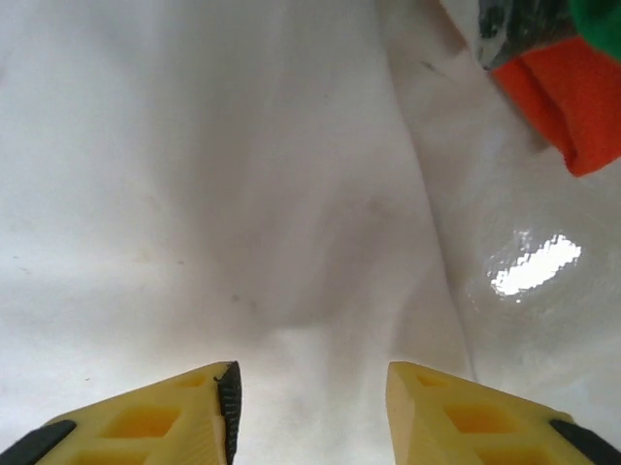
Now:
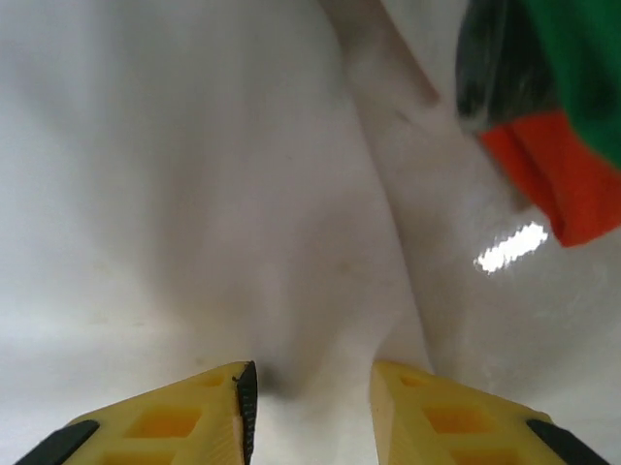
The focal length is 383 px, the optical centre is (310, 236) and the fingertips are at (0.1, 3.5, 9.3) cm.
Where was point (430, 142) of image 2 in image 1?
[452, 89]
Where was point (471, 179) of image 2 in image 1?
[490, 123]
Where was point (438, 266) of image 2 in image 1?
[461, 208]
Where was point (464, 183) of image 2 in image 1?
[484, 127]
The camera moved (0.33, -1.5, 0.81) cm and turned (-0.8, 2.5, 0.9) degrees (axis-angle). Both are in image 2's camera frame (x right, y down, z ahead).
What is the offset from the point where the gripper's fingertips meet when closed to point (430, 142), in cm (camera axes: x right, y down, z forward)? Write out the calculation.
Same point in image 1: (452, 89)
Lens distortion: small
Without the rotation = (452, 89) rotated by (0.8, -2.5, -0.9) degrees = (432, 83)
Shift in y = 83 - 142 = -59 px
Pixels from centre = 83 - 236 = -153 px
Depth = (focal length * move down - pixels from centre * move ahead) / shift = (383 * (-1.5) - (-153) * 0.81) / (-59) = (-574.5 - (-123.93)) / (-59) = -450.57 / (-59) = 7.6 cm
Right of the camera = (x - centre x) * depth / focal length = (430 - 310) * 7.6 / 383 = 2.4 cm
Down from the camera = (y - centre y) * depth / focal length = (142 - 236) * 7.6 / 383 = -1.9 cm
Offset = (right, down, depth) - fingertips = (2.4, -1.9, 7.6) - (0.1, 3.5, 9.3) = (2.3, -5.4, -1.7) cm
Between the fingers? no
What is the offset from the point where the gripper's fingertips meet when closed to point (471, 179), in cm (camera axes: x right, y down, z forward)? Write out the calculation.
Same point in image 1: (490, 123)
Lens distortion: small
Without the rotation = (490, 123) rotated by (0.8, -2.5, -0.9) degrees = (469, 117)
Shift in y = 117 - 179 = -62 px
Pixels from centre = 117 - 236 = -119 px
Depth = (focal length * move down - pixels from centre * move ahead) / shift = (383 * (-1.5) - (-119) * 0.81) / (-62) = (-574.5 - (-96.39)) / (-62) = -478.11 / (-62) = 7.7 cm
Right of the camera = (x - centre x) * depth / focal length = (471 - 310) * 7.7 / 383 = 3.2 cm
Down from the camera = (y - centre y) * depth / focal length = (179 - 236) * 7.7 / 383 = -1.1 cm
Offset = (right, down, depth) - fingertips = (3.2, -1.1, 7.7) - (0.1, 3.5, 9.3) = (3.1, -4.6, -1.6) cm
Between the fingers? no
